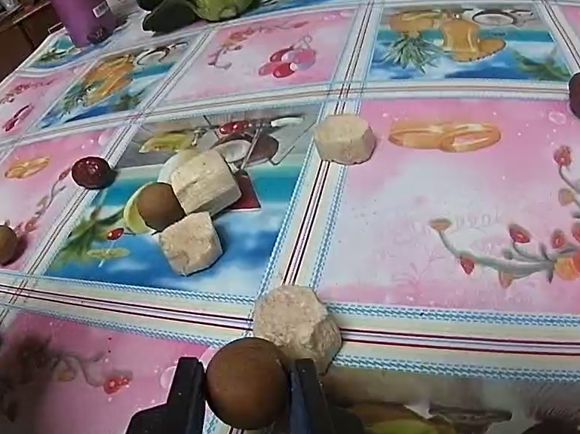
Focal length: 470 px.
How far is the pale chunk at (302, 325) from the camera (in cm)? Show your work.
Real span ~ 3.0 cm
Endpoints: (261, 297), (339, 350)
Apparent span = sqrt((339 - 261)**2 + (350 - 297)**2) = 94 px
Distance from the camera = focal length * real span / apparent span = 470 * 3.0 / 94 = 15.0 cm
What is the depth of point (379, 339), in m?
0.15
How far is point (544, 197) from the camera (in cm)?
15.8
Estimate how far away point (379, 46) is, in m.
0.27
